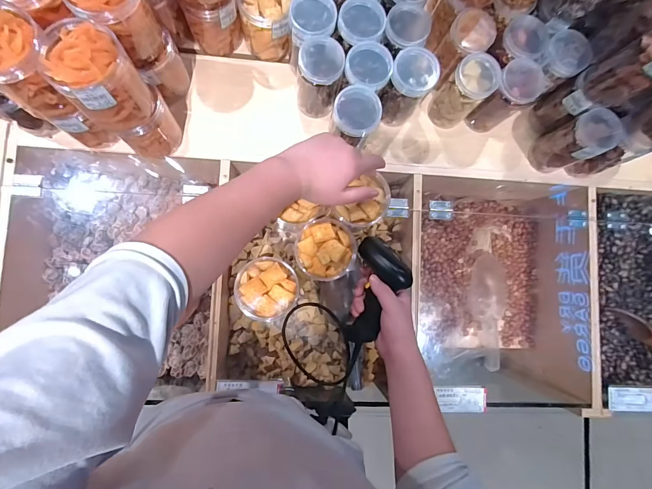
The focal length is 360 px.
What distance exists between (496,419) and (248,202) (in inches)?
84.16

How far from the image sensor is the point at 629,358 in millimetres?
696

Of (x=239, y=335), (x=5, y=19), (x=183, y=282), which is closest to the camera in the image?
(x=183, y=282)

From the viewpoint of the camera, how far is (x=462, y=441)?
213.3 cm

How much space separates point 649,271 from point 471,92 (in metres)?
0.535

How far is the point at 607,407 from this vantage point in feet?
2.037

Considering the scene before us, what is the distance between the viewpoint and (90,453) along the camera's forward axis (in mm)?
202

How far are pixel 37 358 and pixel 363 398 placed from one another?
0.569m

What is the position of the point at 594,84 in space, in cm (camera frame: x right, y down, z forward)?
(39.4, -23.5, 52.5)

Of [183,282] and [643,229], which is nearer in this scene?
[183,282]

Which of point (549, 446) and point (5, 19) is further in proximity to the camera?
point (549, 446)

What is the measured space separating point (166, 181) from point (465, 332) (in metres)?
0.689

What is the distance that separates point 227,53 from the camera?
60.6 cm

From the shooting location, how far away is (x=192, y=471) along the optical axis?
0.283 m

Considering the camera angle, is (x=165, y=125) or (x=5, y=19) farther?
(x=165, y=125)

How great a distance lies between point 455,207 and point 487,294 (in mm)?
198

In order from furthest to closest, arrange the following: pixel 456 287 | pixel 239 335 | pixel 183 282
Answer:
pixel 456 287
pixel 239 335
pixel 183 282

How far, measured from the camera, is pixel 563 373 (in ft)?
2.237

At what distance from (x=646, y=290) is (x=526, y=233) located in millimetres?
242

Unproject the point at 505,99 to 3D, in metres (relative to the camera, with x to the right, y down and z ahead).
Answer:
(0.276, -0.223, 0.548)

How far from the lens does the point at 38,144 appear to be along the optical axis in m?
0.573

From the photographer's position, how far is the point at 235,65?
0.601 metres

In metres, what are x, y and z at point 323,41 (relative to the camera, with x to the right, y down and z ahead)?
(-0.004, -0.286, 0.502)
